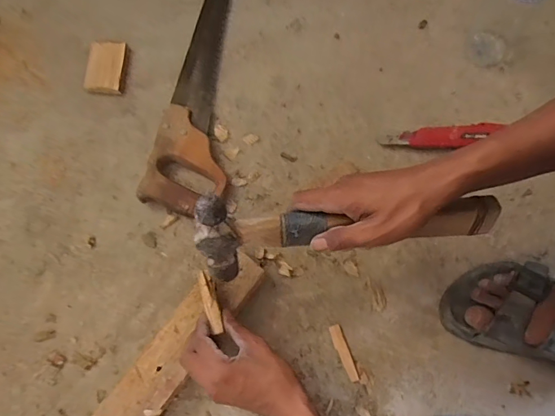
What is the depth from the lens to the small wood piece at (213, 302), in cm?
46.4
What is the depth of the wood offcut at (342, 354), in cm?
52.4
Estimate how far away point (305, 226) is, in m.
0.380
